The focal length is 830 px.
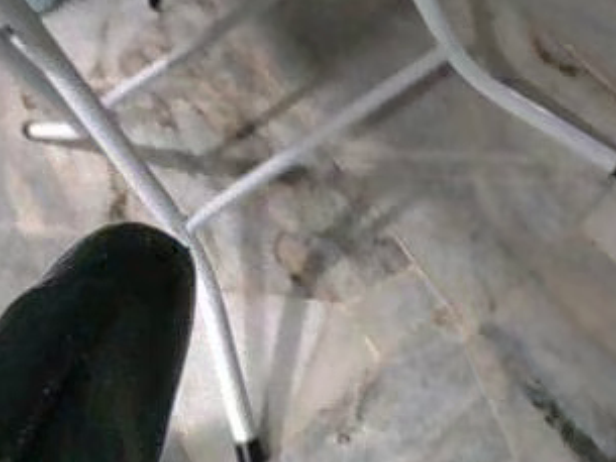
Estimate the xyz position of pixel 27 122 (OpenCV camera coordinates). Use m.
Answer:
(-0.380, -0.149, 1.179)

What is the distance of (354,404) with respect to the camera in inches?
32.89

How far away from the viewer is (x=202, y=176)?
104.0 cm

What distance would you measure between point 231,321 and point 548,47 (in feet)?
1.652

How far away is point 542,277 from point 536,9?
38.2 centimetres

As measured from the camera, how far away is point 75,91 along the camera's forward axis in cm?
73.1

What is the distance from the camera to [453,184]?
92.4 centimetres

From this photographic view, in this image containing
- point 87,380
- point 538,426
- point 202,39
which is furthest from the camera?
point 202,39

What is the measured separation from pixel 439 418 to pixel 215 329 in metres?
0.241

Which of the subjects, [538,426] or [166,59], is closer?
[538,426]

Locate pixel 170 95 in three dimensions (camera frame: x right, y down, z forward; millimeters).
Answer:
(-180, -180, 1126)

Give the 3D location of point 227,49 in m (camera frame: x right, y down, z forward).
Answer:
(-0.107, -0.247, 1.138)

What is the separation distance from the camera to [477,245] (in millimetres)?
878

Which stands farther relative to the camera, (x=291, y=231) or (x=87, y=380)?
(x=291, y=231)

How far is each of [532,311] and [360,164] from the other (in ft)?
0.913

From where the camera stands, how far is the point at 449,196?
917 mm

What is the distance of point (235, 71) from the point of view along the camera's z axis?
111.2 centimetres

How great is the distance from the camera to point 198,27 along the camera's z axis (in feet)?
3.864

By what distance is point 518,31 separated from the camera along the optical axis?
1.013 m

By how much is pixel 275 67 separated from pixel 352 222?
0.895ft

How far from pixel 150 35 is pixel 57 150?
0.696 feet

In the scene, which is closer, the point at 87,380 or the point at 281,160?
the point at 87,380

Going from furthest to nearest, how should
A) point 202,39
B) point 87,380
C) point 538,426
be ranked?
point 202,39, point 538,426, point 87,380
